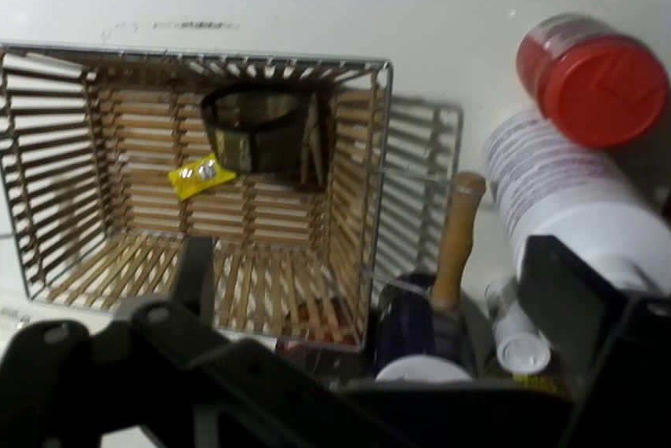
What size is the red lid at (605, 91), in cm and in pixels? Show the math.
Real size ≈ 7.0 cm
Opposite edges: (566, 52), (645, 131)
Size in pixels = √((645 − 566)² + (131 − 52)²) = 112 px
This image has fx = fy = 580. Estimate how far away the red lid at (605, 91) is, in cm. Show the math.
Depth = focal length × real size / size in pixels = 580 × 7.0 / 112 = 36.2 cm
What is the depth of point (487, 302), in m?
0.529
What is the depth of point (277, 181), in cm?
55.7
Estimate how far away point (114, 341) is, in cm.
11.4
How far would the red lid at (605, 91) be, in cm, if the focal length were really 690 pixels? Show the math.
Depth = focal length × real size / size in pixels = 690 × 7.0 / 112 = 43.1 cm
